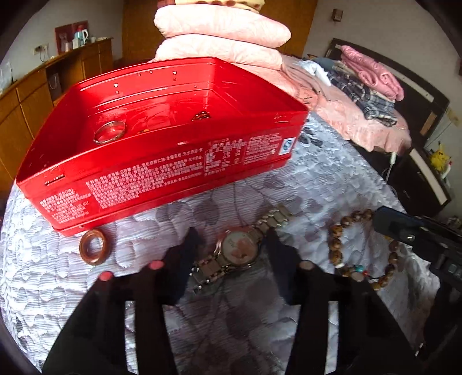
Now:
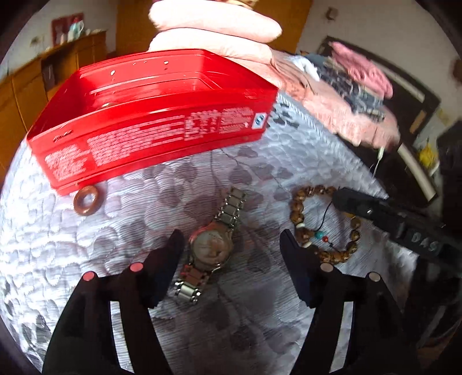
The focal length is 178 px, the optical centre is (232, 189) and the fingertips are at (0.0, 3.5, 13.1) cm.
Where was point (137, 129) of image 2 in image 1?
[146, 168]
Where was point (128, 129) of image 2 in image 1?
[135, 168]
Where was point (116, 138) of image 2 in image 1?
[121, 179]
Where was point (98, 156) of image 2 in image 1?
[101, 199]
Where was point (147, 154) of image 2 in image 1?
[160, 193]
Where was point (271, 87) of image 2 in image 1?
[300, 108]
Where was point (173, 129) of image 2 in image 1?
[190, 165]
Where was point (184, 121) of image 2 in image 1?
[204, 154]
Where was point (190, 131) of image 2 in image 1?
[210, 165]
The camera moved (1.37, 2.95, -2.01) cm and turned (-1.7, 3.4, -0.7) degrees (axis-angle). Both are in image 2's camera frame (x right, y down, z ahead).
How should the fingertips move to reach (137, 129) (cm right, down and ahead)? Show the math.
In image 1: (146, 168)
Lens distortion: too large to triangulate
Depth by eye ≈ 11.8 cm
Right of the camera ≈ -7.3 cm
Down from the camera ≈ -4.6 cm
From the fingertips = (right, down, depth) - fingertips = (-7.3, -4.6, 11.8) - (0.0, 3.5, 13.1) = (-7.3, -8.1, -1.3) cm
Is that point where the fingertips would close? no
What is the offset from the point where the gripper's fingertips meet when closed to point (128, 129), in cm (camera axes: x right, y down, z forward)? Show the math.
In image 1: (135, 168)
Lens distortion: too large to triangulate
Depth by eye ≈ 11.2 cm
Right of the camera ≈ -7.8 cm
Down from the camera ≈ -4.5 cm
From the fingertips = (right, down, depth) - fingertips = (-7.8, -4.5, 11.2) - (0.0, 3.5, 13.1) = (-7.8, -8.0, -1.9) cm
Is that point where the fingertips would close? no
